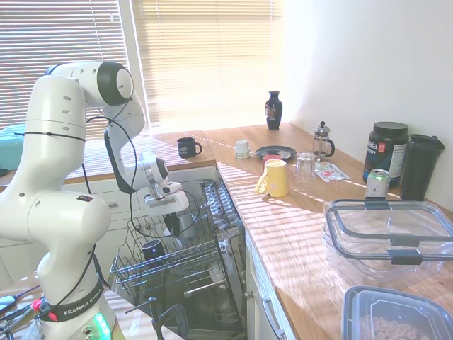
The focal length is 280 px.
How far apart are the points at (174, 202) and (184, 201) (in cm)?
3.8
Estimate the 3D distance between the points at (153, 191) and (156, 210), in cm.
9.3
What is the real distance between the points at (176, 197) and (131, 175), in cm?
18.3
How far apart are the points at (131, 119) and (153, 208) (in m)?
0.435
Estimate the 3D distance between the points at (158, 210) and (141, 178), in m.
0.197
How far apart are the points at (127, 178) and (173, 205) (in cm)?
20.5
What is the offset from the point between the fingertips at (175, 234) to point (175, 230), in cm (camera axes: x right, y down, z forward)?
0.2, -1.7, -1.4
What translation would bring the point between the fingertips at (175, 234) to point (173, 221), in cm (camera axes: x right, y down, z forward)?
-0.5, -5.5, -2.0
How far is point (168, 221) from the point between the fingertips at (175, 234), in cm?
6.0
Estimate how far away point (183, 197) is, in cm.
105.7
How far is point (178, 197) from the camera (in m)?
1.035
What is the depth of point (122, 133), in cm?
81.9
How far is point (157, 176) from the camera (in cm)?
97.1
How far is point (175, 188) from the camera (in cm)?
104.7
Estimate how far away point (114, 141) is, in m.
0.837
